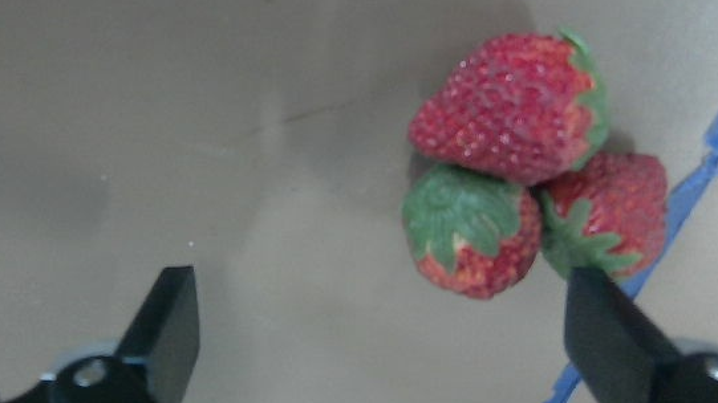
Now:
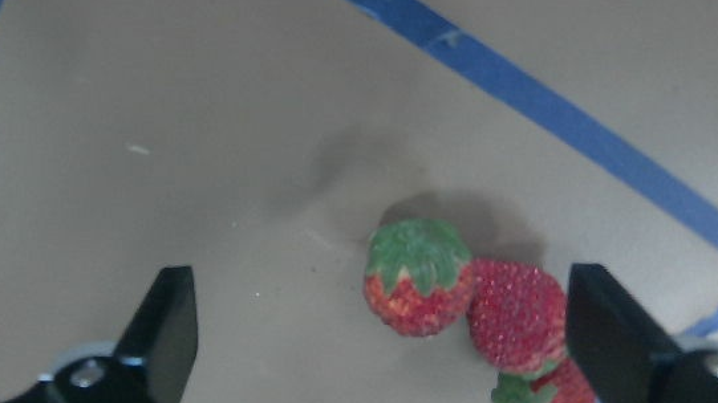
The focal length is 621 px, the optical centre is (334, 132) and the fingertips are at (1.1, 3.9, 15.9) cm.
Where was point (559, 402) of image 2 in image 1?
[600, 219]
